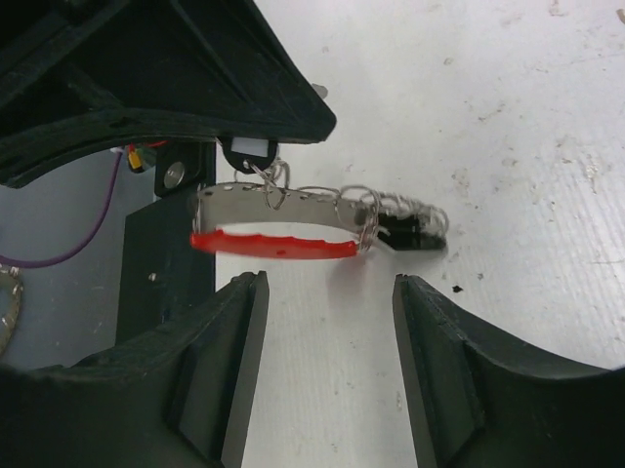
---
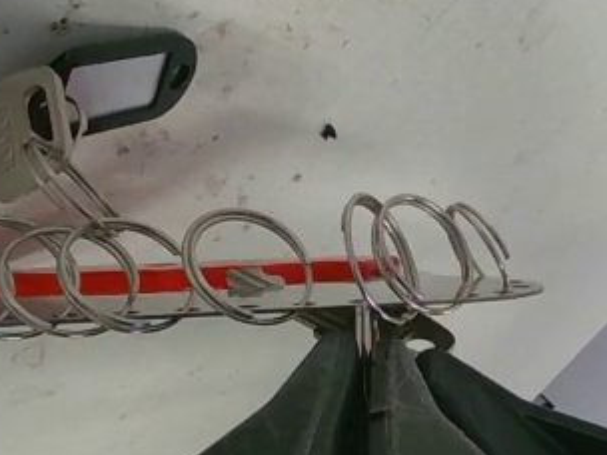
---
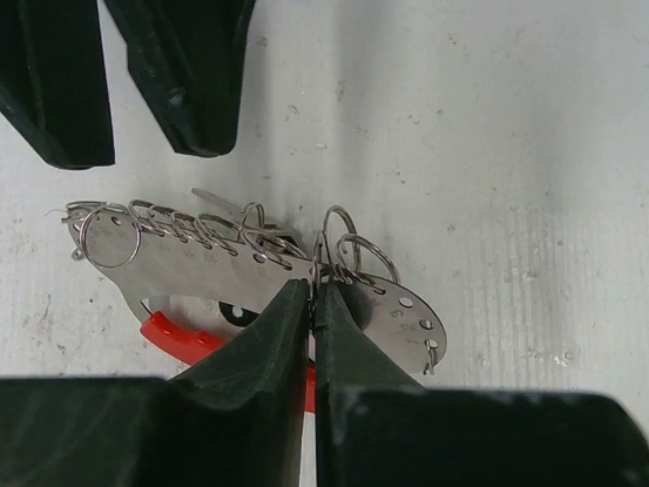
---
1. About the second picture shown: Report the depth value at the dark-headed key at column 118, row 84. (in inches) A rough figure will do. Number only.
8
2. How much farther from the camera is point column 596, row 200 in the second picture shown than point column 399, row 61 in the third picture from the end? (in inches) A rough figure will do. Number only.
6
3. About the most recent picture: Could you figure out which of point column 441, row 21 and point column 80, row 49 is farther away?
point column 441, row 21
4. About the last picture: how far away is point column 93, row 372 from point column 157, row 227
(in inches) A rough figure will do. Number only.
4
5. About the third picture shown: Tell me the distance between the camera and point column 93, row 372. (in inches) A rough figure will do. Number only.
9
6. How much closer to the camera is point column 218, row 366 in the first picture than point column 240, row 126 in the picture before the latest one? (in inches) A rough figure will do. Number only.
6
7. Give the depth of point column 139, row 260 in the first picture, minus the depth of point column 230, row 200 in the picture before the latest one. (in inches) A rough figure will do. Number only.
7
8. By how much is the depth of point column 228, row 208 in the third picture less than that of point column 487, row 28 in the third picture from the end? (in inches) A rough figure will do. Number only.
3
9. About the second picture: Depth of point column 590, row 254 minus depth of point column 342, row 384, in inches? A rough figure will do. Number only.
17
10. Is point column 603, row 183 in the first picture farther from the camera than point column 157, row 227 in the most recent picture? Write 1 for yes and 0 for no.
1
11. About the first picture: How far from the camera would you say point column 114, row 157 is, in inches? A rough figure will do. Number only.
21
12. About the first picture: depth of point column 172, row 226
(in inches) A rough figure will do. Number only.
17
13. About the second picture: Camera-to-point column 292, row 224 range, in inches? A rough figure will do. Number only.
12
